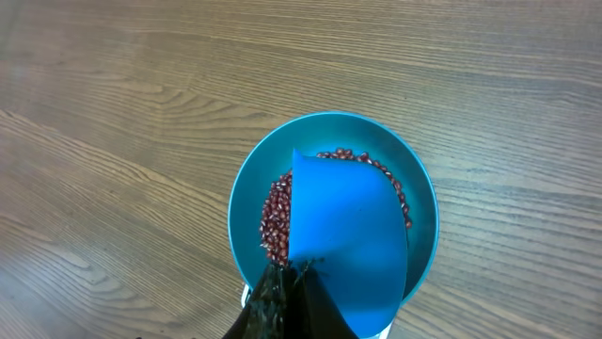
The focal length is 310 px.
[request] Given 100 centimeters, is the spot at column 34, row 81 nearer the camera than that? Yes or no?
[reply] yes
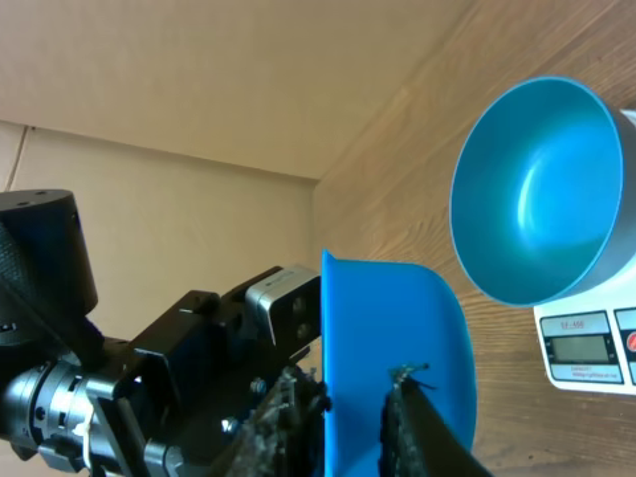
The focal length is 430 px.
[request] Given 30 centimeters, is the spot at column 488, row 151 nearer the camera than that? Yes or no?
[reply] no
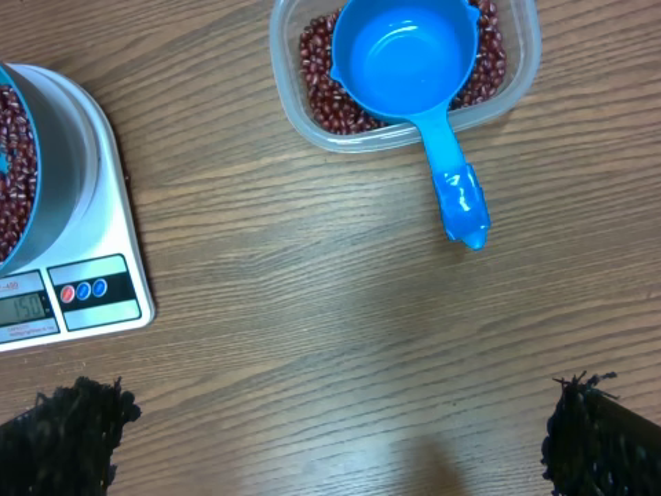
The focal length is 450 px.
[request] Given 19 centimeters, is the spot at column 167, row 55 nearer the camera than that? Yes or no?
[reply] no
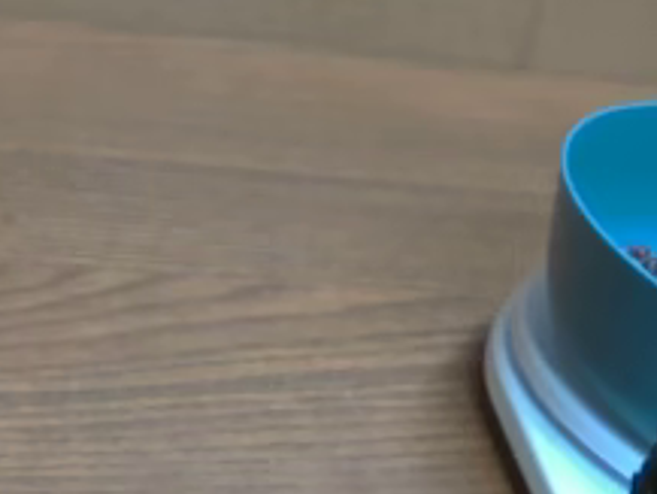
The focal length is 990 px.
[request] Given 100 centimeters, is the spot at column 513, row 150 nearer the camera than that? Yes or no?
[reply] yes
